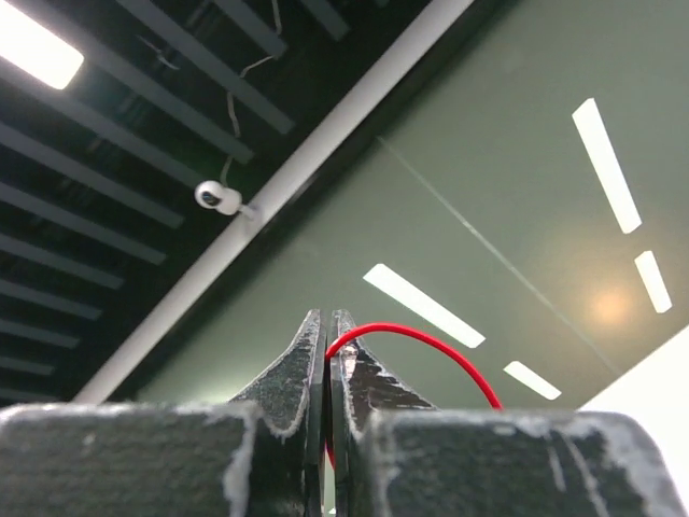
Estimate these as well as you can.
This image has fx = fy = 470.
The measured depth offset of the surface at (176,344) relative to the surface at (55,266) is 22 centimeters.
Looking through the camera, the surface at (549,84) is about 116 centimeters away.
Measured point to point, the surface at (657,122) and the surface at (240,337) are 125 centimeters apart.
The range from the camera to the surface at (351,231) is 133 centimeters.
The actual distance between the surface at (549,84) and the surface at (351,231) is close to 63 centimeters.
